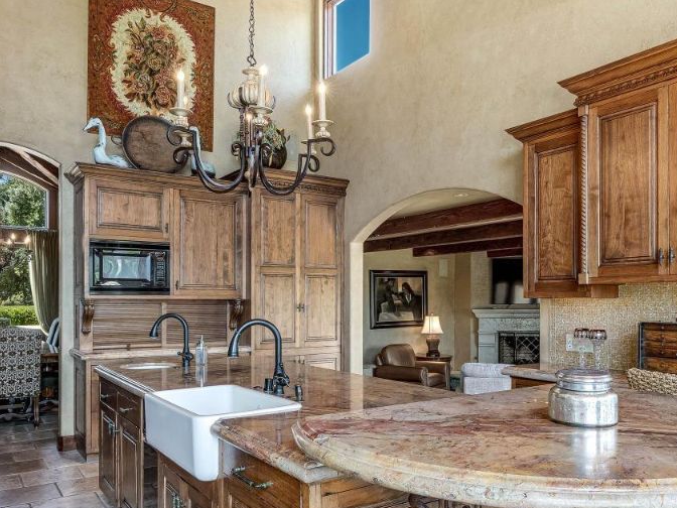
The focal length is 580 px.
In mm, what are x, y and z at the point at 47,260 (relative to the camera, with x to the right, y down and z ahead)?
(-4650, 144, 9652)

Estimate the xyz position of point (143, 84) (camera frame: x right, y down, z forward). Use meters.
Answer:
(-1.77, -1.54, 5.60)

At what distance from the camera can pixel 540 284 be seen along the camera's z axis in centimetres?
340

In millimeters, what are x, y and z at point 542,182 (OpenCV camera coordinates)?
(1231, -419, 3426)

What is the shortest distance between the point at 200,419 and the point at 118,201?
357 centimetres

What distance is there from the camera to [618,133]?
2919mm

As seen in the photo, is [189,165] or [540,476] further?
[189,165]

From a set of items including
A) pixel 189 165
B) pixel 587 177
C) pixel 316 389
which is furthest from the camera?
pixel 189 165

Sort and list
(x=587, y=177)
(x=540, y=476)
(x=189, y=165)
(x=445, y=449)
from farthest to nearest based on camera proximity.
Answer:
(x=189, y=165) → (x=587, y=177) → (x=445, y=449) → (x=540, y=476)

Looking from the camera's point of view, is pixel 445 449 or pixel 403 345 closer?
pixel 445 449

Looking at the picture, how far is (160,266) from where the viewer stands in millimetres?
5094

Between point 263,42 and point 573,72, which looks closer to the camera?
point 573,72

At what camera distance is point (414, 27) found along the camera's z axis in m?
5.10

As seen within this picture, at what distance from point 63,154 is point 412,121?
3023mm

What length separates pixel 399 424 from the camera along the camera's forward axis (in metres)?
1.37

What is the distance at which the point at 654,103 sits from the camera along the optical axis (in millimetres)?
2760

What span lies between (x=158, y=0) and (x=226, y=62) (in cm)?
77

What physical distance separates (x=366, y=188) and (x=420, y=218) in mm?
1634

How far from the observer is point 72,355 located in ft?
16.8

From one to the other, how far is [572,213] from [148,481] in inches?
103

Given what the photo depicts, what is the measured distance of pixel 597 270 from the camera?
299 cm

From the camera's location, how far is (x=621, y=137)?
2.90m

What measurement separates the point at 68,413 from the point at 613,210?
4737 millimetres
